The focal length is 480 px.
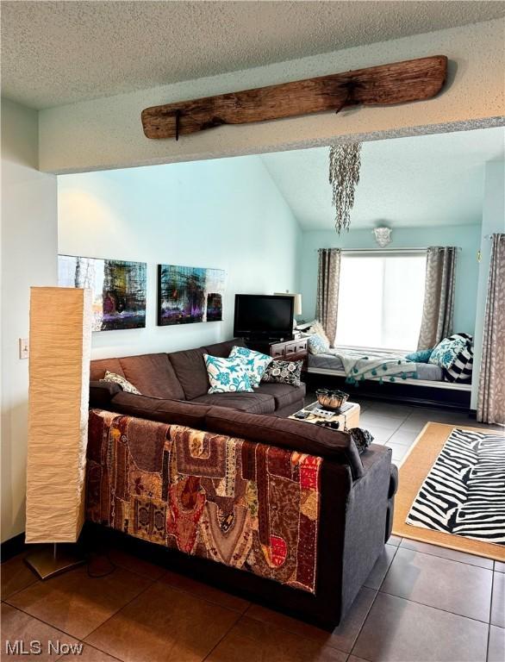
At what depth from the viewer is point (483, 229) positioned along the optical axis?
5.38 metres

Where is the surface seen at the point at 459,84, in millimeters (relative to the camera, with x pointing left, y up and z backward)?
(-703, 834, -1643)

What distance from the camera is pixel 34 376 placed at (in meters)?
2.39

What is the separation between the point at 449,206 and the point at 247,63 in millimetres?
5073

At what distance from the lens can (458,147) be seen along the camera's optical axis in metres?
5.23

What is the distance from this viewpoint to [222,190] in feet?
17.9

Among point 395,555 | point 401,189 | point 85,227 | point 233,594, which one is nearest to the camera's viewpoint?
point 233,594

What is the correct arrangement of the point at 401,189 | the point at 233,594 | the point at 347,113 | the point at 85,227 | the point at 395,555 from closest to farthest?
the point at 347,113 → the point at 233,594 → the point at 395,555 → the point at 85,227 → the point at 401,189

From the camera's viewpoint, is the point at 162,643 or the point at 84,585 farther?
the point at 84,585

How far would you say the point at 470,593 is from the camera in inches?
94.1

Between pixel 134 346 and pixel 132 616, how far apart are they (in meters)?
2.44

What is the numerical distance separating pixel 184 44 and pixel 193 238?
3.21 m

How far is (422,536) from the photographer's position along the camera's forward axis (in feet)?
9.69

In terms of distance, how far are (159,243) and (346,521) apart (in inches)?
127

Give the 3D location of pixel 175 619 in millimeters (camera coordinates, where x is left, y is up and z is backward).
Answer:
(341, -1274, -2141)

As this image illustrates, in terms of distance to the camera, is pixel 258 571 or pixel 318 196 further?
pixel 318 196

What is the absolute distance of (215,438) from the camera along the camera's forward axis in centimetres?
224

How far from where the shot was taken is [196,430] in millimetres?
2332

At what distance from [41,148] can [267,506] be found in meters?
2.21

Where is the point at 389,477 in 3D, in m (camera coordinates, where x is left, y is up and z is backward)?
(-0.75, -0.79, -2.63)

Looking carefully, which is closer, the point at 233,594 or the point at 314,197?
the point at 233,594

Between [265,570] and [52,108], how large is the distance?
2.55 meters

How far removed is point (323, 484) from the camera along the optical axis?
2.00 m
